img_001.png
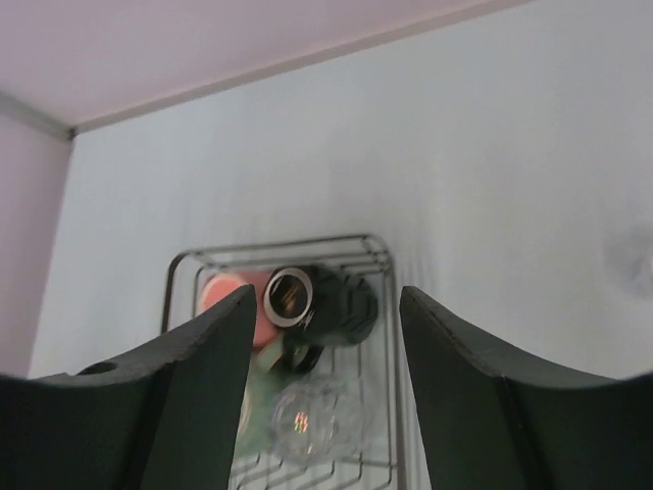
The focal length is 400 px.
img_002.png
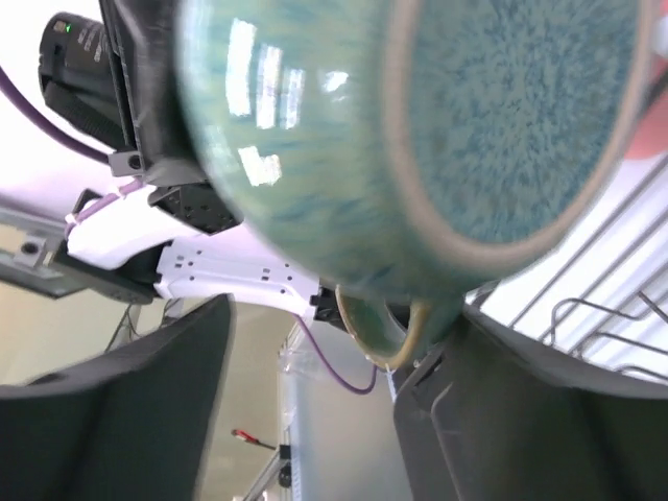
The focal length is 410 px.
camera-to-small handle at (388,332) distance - 147 millimeters
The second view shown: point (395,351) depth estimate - 141 millimeters
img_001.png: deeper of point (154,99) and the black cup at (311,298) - Point (154,99)
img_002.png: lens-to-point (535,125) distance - 76 millimeters
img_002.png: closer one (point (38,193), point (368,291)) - Point (368,291)
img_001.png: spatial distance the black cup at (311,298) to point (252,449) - 160 millimeters
